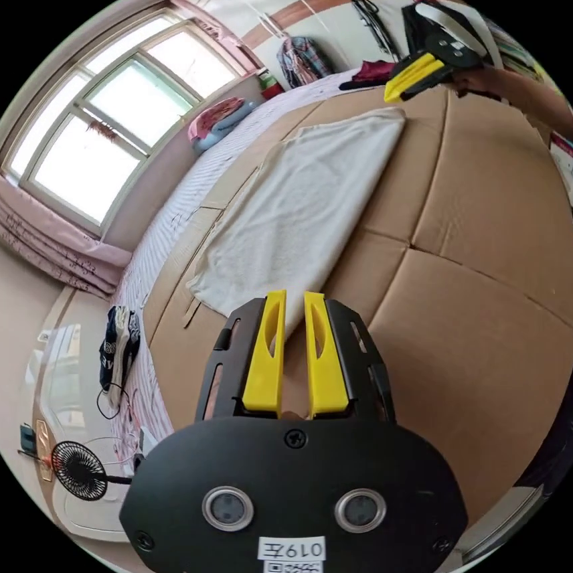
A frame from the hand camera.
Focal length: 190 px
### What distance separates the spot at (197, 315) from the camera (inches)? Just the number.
22.1

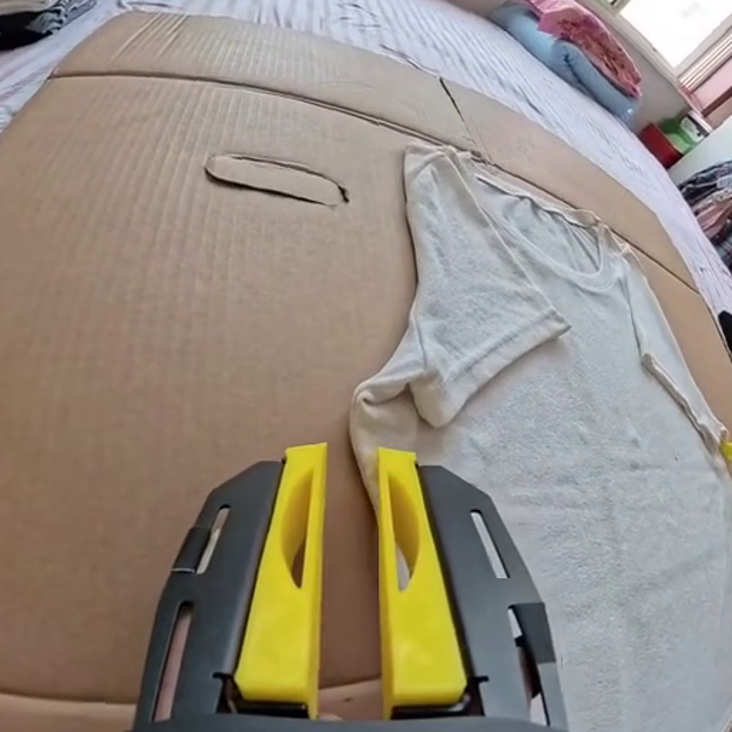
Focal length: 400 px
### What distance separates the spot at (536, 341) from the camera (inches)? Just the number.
18.2

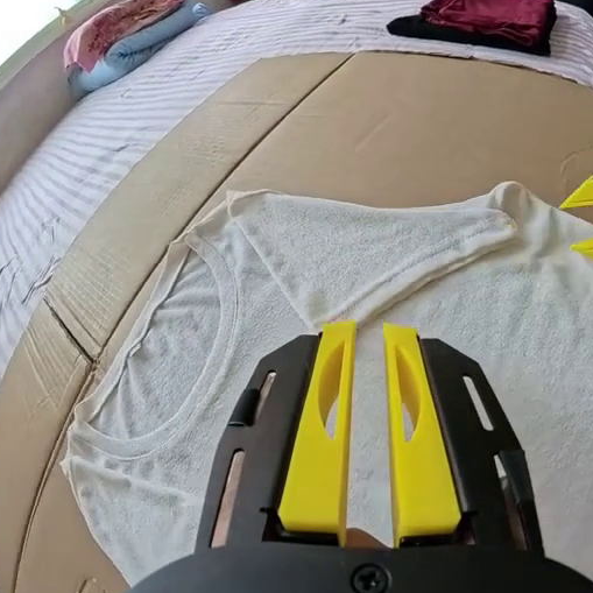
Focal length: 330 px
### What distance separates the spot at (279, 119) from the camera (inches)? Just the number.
27.1

